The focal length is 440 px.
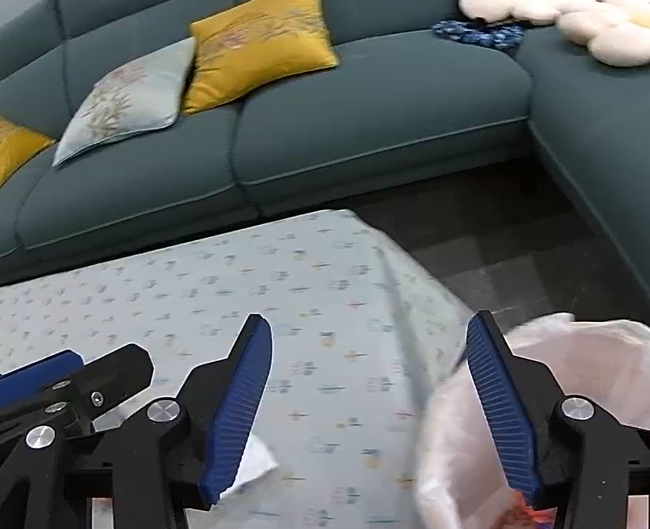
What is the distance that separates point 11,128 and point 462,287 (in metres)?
1.626

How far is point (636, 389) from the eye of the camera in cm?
32.1

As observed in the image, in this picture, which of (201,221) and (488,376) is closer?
(488,376)

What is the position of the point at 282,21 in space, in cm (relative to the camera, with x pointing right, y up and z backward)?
(-12.7, 64.3, -105.4)

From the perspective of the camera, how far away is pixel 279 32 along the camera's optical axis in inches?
40.58

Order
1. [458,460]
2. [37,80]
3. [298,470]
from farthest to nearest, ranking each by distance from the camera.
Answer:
[37,80]
[298,470]
[458,460]

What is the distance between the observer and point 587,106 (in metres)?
0.690

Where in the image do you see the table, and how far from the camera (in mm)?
(294, 306), 486 mm

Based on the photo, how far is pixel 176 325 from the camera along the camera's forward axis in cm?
51.3

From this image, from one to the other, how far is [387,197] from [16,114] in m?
1.466

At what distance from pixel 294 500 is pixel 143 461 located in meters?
0.304

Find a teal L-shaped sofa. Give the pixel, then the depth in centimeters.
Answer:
[366, 107], 90.2 centimeters

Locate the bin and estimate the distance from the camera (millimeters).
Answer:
(627, 372), 326 millimeters

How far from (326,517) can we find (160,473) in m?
0.295

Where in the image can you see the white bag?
(252,462)

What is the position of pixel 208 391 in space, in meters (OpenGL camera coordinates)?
(-0.027, -0.030, -0.097)

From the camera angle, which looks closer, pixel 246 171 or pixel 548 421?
pixel 548 421

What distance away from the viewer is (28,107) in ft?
4.436

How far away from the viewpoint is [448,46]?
0.987 metres

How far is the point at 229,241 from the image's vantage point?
60.0cm

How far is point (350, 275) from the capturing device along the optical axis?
49.8 centimetres
